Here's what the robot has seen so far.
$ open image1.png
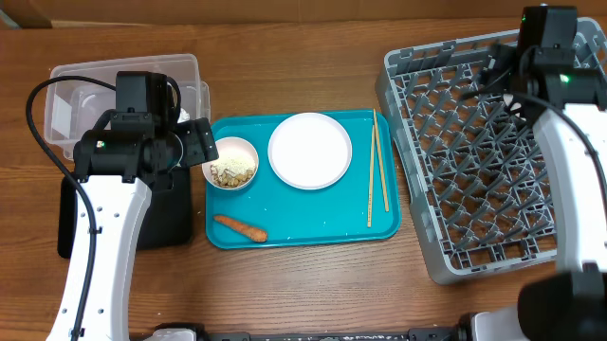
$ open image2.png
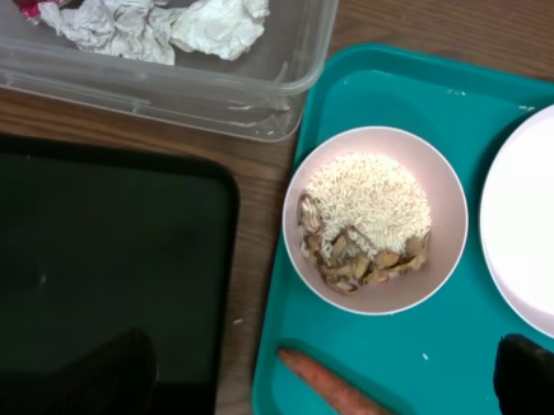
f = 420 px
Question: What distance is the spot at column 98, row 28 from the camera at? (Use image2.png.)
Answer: about 27.5 cm

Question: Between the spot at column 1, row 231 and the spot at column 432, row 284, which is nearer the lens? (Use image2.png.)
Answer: the spot at column 432, row 284

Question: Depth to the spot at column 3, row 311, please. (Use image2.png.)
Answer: about 30.5 cm

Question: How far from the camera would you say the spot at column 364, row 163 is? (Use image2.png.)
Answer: about 28.7 cm

